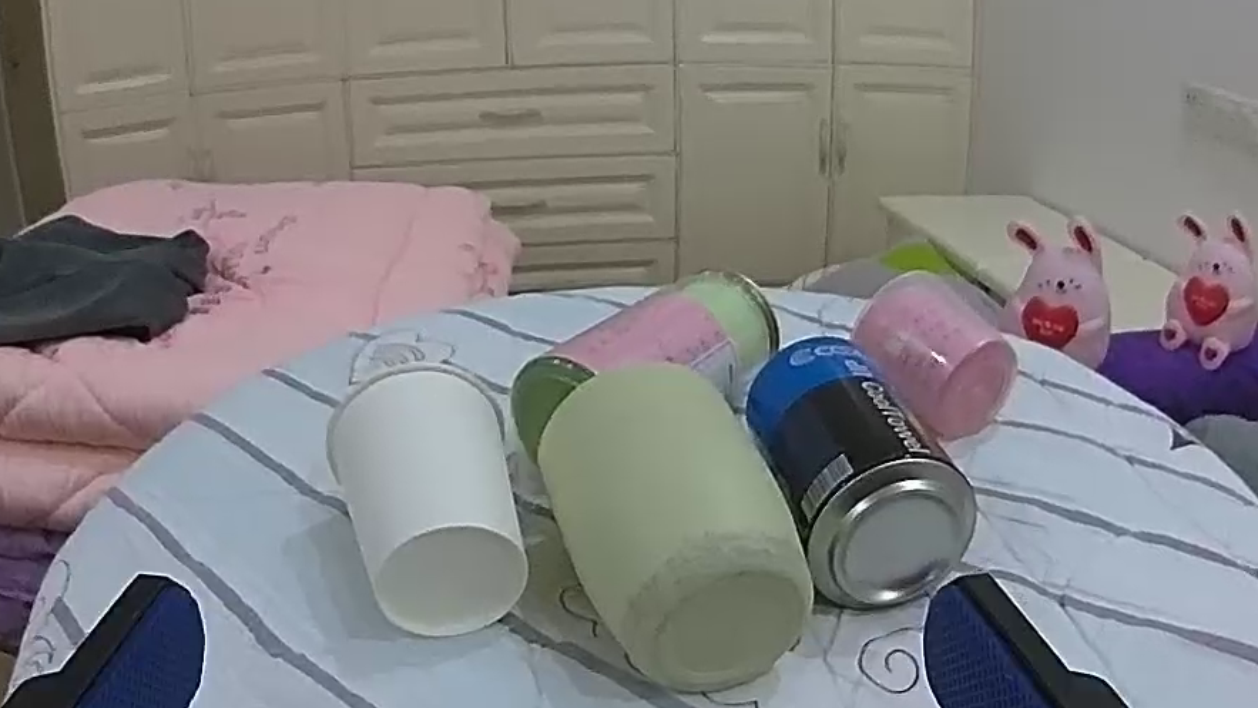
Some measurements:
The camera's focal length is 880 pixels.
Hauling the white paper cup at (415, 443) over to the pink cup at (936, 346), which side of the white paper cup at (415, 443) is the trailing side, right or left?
Left
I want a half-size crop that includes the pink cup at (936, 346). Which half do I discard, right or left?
Left
